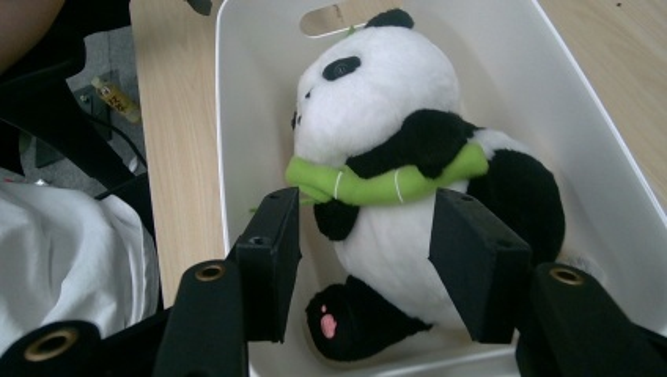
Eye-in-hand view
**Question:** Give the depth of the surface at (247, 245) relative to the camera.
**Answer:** Roughly 7.2 centimetres.

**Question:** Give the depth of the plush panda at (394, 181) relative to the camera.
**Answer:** Roughly 18.6 centimetres.

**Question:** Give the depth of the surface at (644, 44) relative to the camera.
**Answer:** Roughly 32.5 centimetres.

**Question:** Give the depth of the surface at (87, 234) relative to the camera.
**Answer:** Roughly 38.5 centimetres.

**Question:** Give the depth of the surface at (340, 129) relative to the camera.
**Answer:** Roughly 20.9 centimetres.

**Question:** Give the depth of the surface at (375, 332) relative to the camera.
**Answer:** Roughly 20.0 centimetres.

